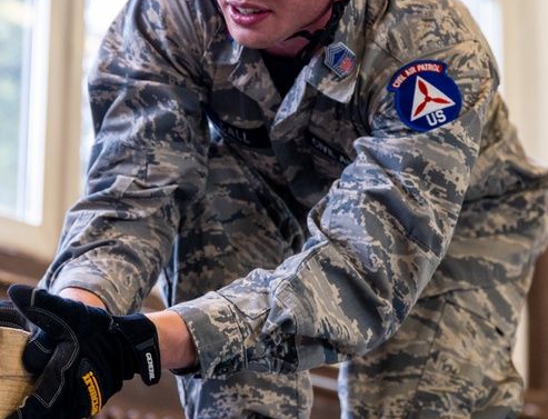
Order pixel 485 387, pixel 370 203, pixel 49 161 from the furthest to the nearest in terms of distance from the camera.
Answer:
pixel 49 161 → pixel 485 387 → pixel 370 203

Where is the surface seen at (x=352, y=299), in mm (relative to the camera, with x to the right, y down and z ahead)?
(94, 107, 1693)

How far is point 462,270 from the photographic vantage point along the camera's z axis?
2.12 metres

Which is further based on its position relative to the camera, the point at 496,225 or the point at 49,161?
the point at 49,161

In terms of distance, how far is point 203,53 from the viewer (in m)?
1.96

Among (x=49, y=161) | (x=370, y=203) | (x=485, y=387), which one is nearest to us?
(x=370, y=203)

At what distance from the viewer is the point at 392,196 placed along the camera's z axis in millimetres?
1737

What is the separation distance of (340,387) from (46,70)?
1.34 m

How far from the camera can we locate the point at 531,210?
7.25 feet

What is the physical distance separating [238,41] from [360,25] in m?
0.17

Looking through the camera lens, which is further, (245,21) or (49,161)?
(49,161)

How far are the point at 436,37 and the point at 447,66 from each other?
6 cm

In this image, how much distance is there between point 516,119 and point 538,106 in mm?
90

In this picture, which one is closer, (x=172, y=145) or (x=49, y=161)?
(x=172, y=145)

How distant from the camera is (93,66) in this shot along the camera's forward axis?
2.00 meters

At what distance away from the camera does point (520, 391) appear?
217 centimetres

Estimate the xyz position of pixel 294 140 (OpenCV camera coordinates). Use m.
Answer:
(0.03, -0.10, 2.02)

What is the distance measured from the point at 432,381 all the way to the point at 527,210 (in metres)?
0.33

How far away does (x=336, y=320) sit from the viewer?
165 cm

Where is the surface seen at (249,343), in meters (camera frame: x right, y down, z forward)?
(-0.03, 0.15, 1.59)

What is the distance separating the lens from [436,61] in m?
1.84

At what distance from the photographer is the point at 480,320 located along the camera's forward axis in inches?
83.5

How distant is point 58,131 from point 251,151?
122cm
